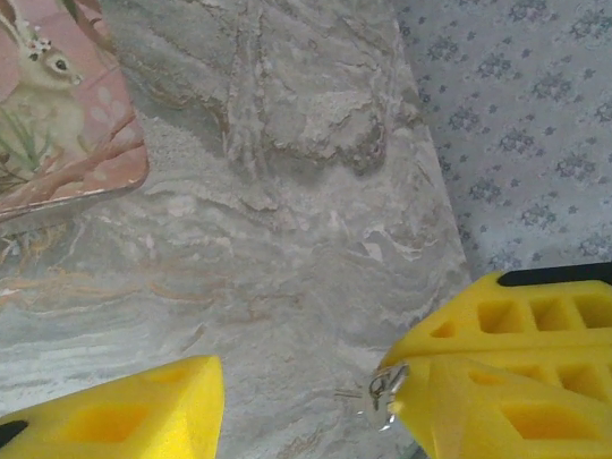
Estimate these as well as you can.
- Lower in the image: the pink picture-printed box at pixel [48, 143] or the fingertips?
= The fingertips
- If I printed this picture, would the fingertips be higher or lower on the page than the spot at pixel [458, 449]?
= Higher
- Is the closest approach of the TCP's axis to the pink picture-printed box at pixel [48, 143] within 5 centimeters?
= No
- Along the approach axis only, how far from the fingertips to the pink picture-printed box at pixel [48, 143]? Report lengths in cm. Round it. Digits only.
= 10
